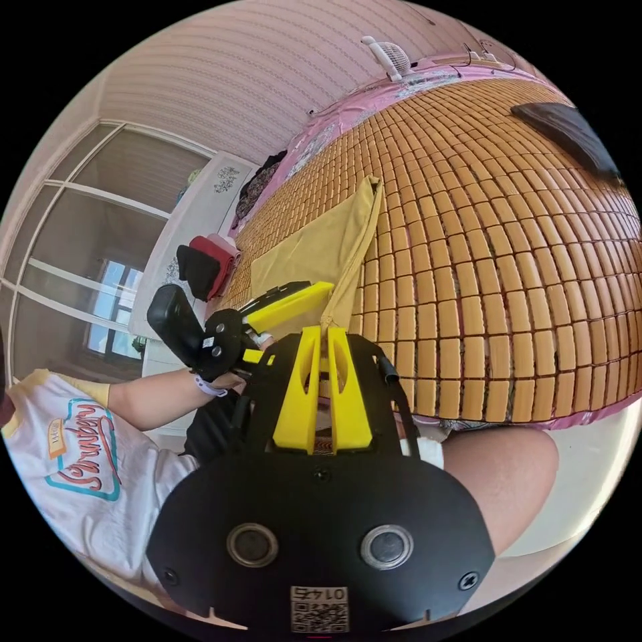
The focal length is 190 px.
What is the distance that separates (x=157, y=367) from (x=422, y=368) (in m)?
1.414

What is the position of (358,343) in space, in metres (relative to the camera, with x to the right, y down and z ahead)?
(0.020, 0.009, 0.100)

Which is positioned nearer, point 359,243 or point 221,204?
point 359,243

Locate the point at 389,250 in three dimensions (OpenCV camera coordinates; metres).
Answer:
(0.082, -0.094, 0.208)

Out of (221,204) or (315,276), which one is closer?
(315,276)

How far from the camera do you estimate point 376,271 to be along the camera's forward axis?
21.7cm

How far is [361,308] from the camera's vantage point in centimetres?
22.1

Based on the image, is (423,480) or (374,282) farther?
(374,282)

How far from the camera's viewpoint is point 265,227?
1.938ft

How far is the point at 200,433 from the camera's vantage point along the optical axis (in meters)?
0.318

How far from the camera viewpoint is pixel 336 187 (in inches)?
13.58

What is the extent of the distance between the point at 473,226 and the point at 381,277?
120 mm

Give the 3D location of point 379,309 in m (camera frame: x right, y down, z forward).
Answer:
(0.064, -0.020, 0.204)

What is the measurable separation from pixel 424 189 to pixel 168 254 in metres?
1.378

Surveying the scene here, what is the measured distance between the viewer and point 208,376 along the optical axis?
0.542ft

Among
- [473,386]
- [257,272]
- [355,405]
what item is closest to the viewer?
[355,405]

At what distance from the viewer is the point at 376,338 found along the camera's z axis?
0.199m

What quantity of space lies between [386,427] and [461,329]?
129 millimetres

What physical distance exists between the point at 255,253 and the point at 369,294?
0.510 m

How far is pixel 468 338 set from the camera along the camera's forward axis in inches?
5.15

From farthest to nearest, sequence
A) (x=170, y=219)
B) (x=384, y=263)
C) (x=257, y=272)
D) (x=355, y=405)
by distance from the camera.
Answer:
(x=170, y=219), (x=257, y=272), (x=384, y=263), (x=355, y=405)

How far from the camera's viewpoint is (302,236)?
1.163 feet

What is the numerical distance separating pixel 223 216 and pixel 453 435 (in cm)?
162.3
